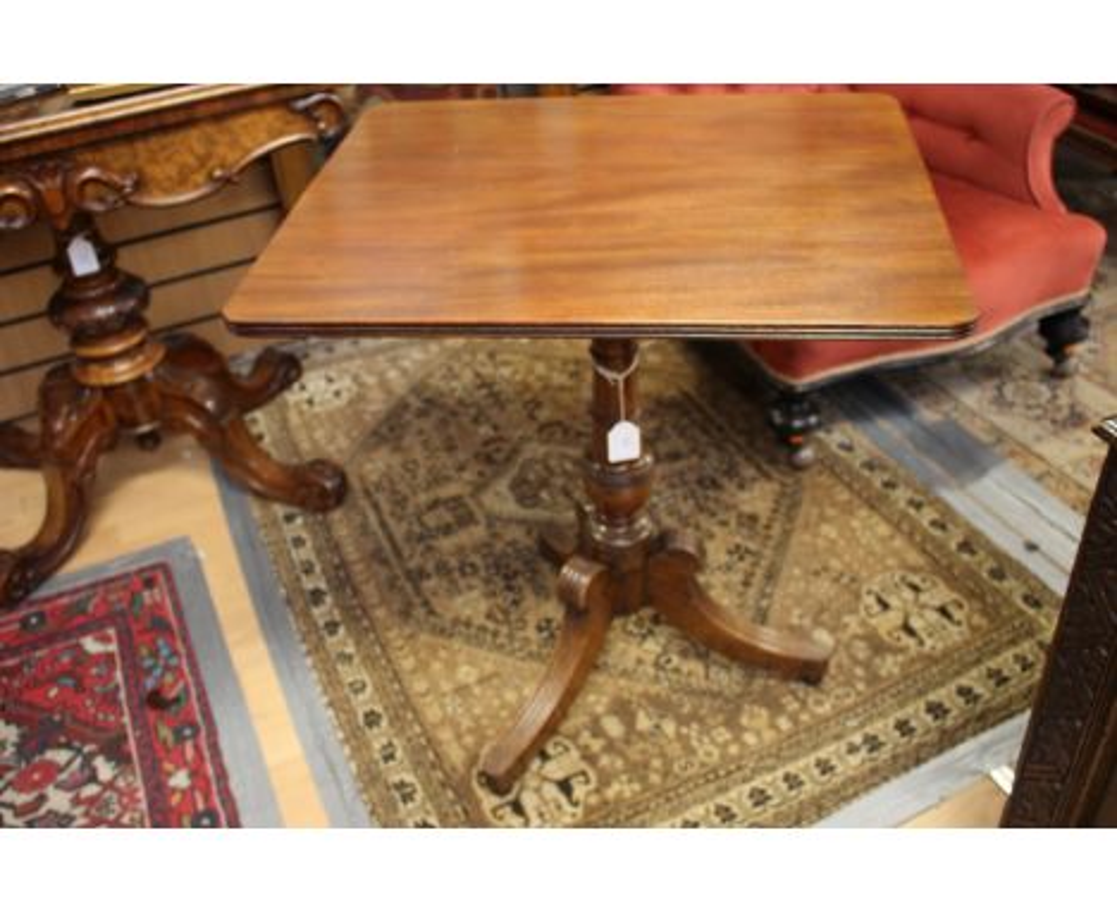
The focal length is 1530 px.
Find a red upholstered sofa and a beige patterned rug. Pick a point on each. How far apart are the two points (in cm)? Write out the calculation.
Red upholstered sofa: pixel (979, 220), depth ≈ 240.9 cm
Beige patterned rug: pixel (655, 693), depth ≈ 210.0 cm
Difference in the image plane ≈ 87.4 cm
Depth difference = 240.9 - 210.0 = 30.9 cm
Distance = √(difference in the image plane² + depth difference²) = √(87.4² + 30.9²) = 92.7 cm
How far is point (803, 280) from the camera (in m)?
1.626
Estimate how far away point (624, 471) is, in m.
1.976
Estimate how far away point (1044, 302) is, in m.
2.495
